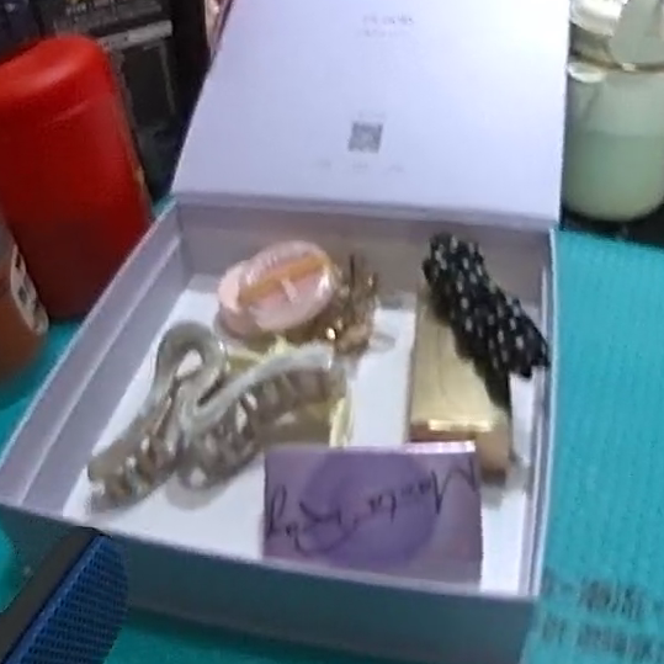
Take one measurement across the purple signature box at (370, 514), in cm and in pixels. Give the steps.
Real size ≈ 8.8 cm
Edges: (264, 514), (481, 514)
Apparent size = 481 - 264 = 217 px
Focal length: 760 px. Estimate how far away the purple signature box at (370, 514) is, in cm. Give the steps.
Depth = focal length × real size / apparent size = 760 × 8.8 / 217 = 30.8 cm
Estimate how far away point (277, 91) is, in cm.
43.6
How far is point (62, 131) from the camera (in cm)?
36.1
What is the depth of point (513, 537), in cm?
31.5
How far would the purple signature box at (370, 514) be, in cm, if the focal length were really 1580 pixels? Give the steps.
Depth = focal length × real size / apparent size = 1580 × 8.8 / 217 = 64.1 cm
